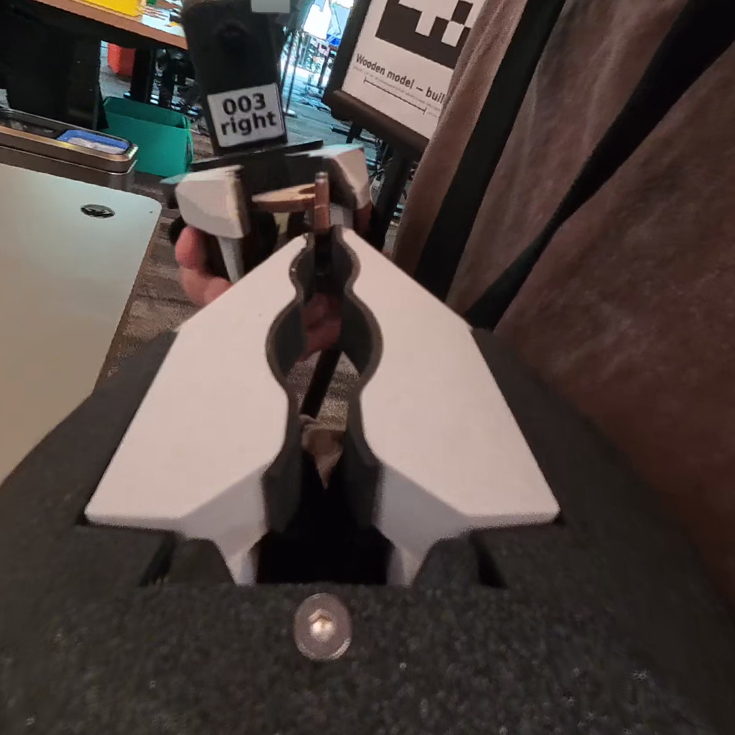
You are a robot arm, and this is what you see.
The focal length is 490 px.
the framed sign at (410, 73) depth (cm): 46.9
lens-to-point (388, 119) distance (cm): 49.8
point (456, 674) → the framed sign at (410, 73) length (cm): 53.6
viewer distance to point (0, 7) (cm): 126.6
point (3, 17) depth (cm): 128.2
more remote of point (456, 674) and point (329, 541): point (329, 541)
Euclidean distance point (479, 532) to point (388, 119) (cm): 52.0
3D dist point (329, 541) to point (0, 7) (cm): 193.1
